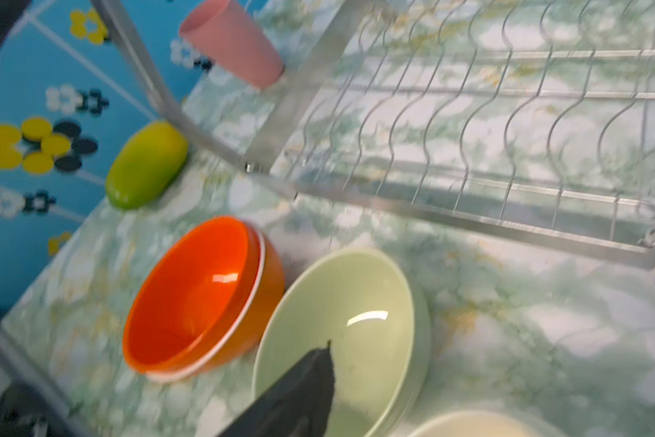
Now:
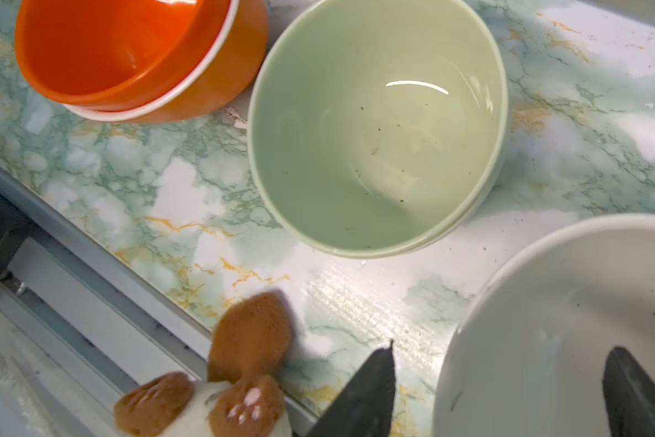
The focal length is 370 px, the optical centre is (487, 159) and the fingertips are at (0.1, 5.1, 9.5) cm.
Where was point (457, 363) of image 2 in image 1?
out of view
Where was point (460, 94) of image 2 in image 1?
[392, 322]
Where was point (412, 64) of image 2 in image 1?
[362, 306]
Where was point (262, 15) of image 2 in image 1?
[280, 274]
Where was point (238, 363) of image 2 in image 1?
out of view
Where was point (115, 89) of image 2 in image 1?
[177, 355]
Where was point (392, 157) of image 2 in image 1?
[347, 376]
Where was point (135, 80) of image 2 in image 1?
[191, 346]
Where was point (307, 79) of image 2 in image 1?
[296, 327]
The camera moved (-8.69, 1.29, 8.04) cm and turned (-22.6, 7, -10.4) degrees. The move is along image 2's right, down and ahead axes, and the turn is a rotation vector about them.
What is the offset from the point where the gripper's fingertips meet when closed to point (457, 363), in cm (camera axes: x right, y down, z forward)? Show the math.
Same point in image 1: out of view, so can't triangulate
Depth: about 11.4 cm
Right of the camera: about -0.9 cm
Down from the camera: about 5.9 cm
Offset = (right, down, depth) - fingertips = (-0.9, 5.9, 11.4) - (0.1, 5.1, 9.5) = (-1.0, 0.8, 1.9) cm
Between the fingers? maybe
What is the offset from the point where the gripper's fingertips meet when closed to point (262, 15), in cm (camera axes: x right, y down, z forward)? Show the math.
Same point in image 1: (280, 274)
Lens distortion: small, but non-square pixels can throw off triangulation
Depth: about 21.1 cm
Right of the camera: about -12.9 cm
Down from the camera: about -7.7 cm
Offset = (right, down, depth) - fingertips = (-12.9, -7.7, 21.1) - (0.1, 5.1, 9.5) = (-13.0, -12.8, 11.6) cm
Between the fingers? no
